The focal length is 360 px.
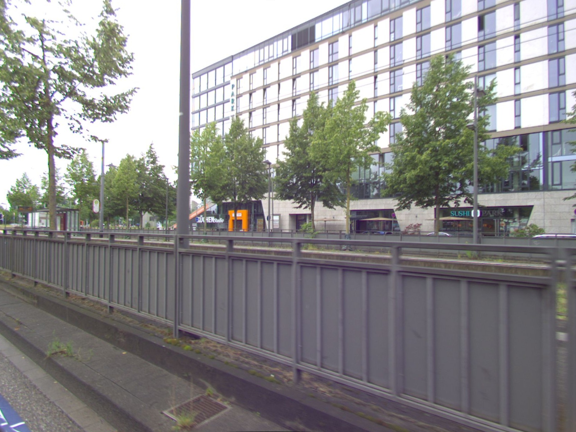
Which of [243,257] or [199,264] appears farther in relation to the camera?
[243,257]

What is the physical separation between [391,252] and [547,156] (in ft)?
85.3

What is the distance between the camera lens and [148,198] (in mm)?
47609

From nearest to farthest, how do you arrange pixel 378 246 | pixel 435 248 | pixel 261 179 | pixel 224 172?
pixel 435 248 < pixel 378 246 < pixel 224 172 < pixel 261 179

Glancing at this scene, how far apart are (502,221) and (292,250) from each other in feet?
88.7

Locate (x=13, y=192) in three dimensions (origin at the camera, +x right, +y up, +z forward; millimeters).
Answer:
(-36373, 3033, 46107)

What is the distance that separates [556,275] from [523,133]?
2928cm

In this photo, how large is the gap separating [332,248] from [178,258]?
6.94 meters

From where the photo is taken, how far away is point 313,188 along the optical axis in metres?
31.4

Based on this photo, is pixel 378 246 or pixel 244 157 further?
pixel 244 157

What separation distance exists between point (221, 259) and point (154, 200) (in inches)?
1712

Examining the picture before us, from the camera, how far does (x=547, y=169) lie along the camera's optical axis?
32027 millimetres

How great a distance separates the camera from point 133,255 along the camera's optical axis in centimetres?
1651

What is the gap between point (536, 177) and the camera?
37.6 metres

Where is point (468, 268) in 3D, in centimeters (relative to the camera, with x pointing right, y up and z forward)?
(510, -143, 1038)

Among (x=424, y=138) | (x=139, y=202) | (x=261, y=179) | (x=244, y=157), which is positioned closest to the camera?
(x=424, y=138)

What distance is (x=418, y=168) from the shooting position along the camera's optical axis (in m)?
23.7

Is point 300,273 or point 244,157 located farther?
point 244,157

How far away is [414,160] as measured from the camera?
23814 millimetres

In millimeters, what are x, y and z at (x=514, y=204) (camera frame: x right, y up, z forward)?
(20374, 1037, 33334)

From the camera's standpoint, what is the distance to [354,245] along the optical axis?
16.1 m

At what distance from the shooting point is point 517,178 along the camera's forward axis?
33.7m

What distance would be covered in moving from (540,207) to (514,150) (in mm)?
14316
